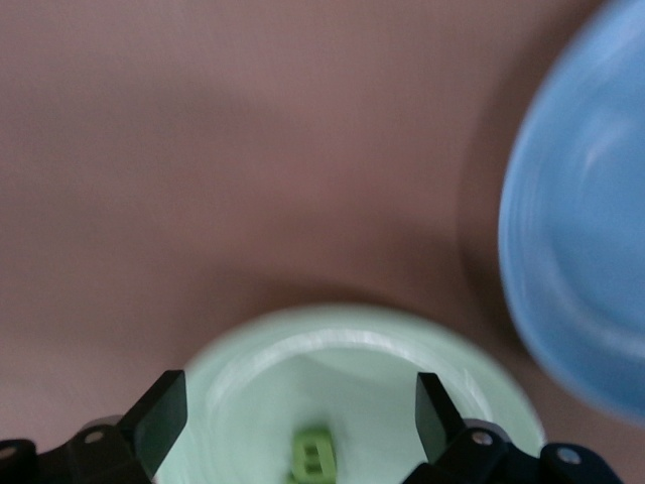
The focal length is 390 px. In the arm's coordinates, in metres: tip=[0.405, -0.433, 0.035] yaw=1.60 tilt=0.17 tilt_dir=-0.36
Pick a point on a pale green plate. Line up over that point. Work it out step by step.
Pale green plate: at (253, 353)
Where the gripper would land: (310, 351)
Gap right in the image ≈ -0.027 m
Gap up in the image ≈ 0.004 m
Image right, in the arm's axes = (cos(yaw), sin(yaw)) = (cos(1.60), sin(1.60)) = (-0.029, 1.000)
Image up, in the arm's axes = (-sin(yaw), cos(yaw)) = (-1.000, -0.029)
Move = gap right × image right + gap up × image up = -0.027 × (-0.029, 1.000) + 0.004 × (-1.000, -0.029) = (-0.003, -0.027) m
Target = tip + move = (0.405, -0.433) + (-0.003, -0.027) = (0.402, -0.460) m
Distance to move = √((-0.003)² + (-0.027)²) = 0.027 m
Lined up before the move (within 0.02 m)? 0.027 ≥ 0.02, so no
